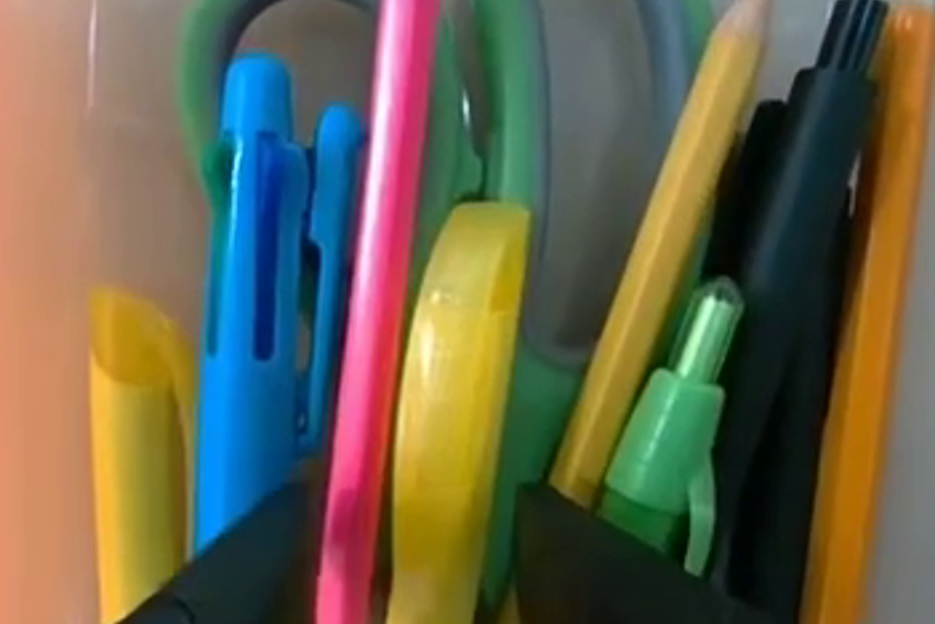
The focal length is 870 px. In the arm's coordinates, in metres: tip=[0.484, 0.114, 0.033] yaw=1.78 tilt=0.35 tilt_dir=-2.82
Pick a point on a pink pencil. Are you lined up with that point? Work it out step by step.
Pink pencil: pixel (371, 350)
Going straight down, the gripper lands at: (429, 531)
Error right in the picture ≈ -0.008 m
Error up in the picture ≈ 0.022 m
Picture right, in the arm's axes = (cos(yaw), sin(yaw)) = (cos(1.78), sin(1.78)) = (-0.208, 0.978)
Picture up, in the arm's axes = (-sin(yaw), cos(yaw)) = (-0.978, -0.208)
Move = error right * picture right + error up * picture up = -0.008 * (-0.208, 0.978) + 0.022 * (-0.978, -0.208) = (-0.020, -0.012) m
Goal = tip + move = (0.484, 0.114) + (-0.020, -0.012) = (0.464, 0.102) m
Distance to move = sqrt((-0.020)^2 + (-0.012)^2) = 0.023 m
Lined up (within 0.02 m)? 0.023 >= 0.02, so no
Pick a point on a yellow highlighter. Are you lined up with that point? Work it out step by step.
Yellow highlighter: pixel (454, 401)
Going straight down, the gripper lands at: (429, 531)
Error right in the picture ≈ 0.003 m
Error up in the picture ≈ 0.017 m
Picture right, in the arm's axes = (cos(yaw), sin(yaw)) = (cos(1.78), sin(1.78)) = (-0.208, 0.978)
Picture up, in the arm's axes = (-sin(yaw), cos(yaw)) = (-0.978, -0.208)
Move = error right * picture right + error up * picture up = 0.003 * (-0.208, 0.978) + 0.017 * (-0.978, -0.208) = (-0.017, -0.001) m
Goal = tip + move = (0.484, 0.114) + (-0.017, -0.001) = (0.467, 0.113) m
Distance to move = sqrt((-0.017)^2 + (-0.001)^2) = 0.017 m
Lined up (within 0.02 m)? 0.017 < 0.02, so yes
